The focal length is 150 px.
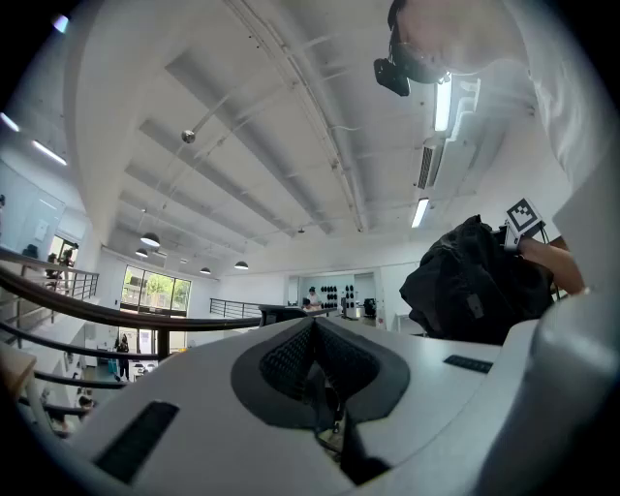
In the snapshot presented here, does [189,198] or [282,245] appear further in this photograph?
[282,245]

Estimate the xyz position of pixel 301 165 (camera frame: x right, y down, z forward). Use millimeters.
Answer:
(-179, -1590, 2631)

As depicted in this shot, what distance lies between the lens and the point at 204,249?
580.2 centimetres

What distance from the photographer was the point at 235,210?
4093 millimetres

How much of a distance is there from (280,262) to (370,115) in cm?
524.0

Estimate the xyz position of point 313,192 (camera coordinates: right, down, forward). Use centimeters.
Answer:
(5.9, -130.2, 337.5)

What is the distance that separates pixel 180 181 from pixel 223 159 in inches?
60.48

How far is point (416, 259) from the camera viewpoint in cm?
382.3

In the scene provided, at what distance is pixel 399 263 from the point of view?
4024mm

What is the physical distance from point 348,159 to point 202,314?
8733mm

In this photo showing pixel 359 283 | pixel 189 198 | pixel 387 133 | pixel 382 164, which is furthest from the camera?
pixel 359 283

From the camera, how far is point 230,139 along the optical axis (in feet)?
6.68

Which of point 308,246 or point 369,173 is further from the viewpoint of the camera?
point 308,246

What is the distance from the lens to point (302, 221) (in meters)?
4.75

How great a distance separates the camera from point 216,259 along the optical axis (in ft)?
22.26

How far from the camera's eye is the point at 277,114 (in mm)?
1681

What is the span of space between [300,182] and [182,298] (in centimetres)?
764.1
